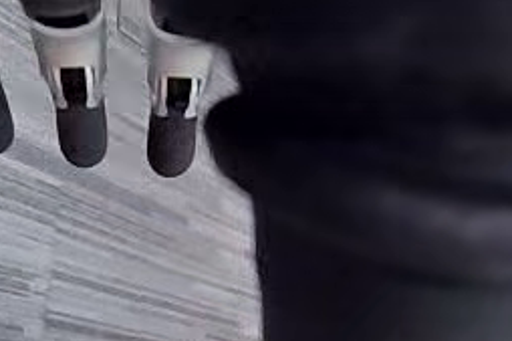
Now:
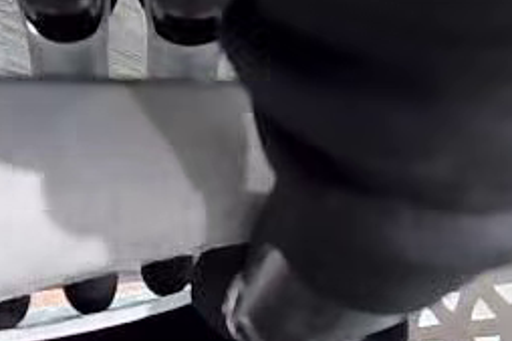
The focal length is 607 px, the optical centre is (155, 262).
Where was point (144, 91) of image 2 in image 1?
moved
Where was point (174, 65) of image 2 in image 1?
moved
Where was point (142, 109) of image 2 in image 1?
moved
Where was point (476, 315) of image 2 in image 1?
out of view
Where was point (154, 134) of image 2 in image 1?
moved
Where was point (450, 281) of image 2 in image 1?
on the gripper
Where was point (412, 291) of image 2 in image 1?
on the gripper
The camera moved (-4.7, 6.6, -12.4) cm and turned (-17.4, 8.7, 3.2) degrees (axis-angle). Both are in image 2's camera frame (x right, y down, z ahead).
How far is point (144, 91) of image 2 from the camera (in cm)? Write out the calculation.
Same point in image 1: it moved, so can't triangulate
Depth: about 7.3 cm
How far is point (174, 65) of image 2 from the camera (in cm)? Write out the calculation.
Same point in image 1: it moved, so can't triangulate
Depth: about 10.4 cm
